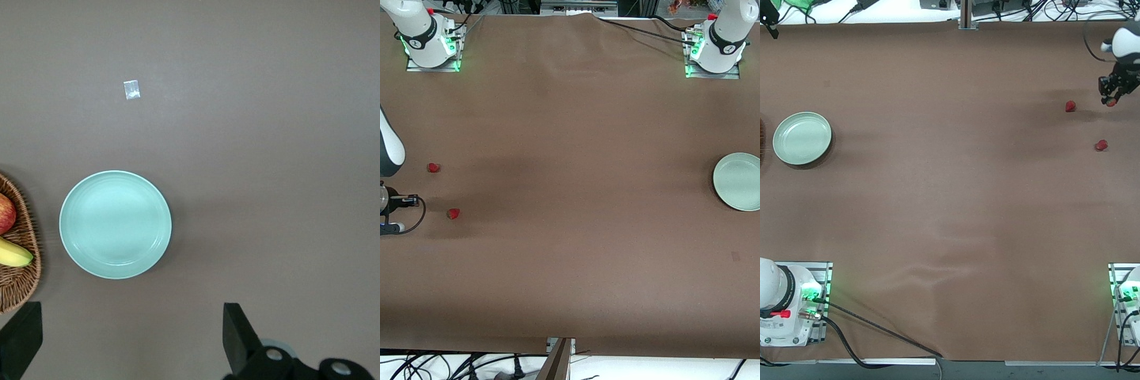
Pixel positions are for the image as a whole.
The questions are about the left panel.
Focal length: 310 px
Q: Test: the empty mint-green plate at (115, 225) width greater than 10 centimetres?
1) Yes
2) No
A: 1
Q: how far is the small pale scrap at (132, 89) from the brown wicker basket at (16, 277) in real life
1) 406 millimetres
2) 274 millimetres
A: 1
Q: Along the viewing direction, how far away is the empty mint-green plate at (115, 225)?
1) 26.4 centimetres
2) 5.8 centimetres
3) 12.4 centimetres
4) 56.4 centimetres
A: 4
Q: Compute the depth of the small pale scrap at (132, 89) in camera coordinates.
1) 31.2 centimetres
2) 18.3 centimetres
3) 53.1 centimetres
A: 3
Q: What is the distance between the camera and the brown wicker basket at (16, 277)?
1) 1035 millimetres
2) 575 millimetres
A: 2
